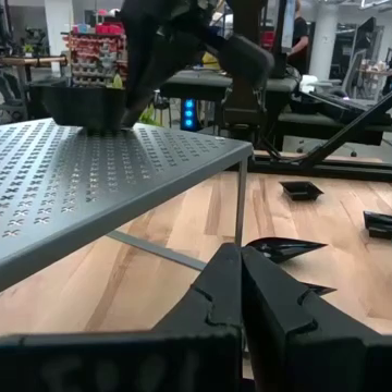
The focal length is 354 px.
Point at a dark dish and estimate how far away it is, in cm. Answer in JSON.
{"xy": [83, 106], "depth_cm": 33.0}
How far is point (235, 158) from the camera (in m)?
0.32
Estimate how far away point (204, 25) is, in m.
0.29
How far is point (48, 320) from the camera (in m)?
0.33
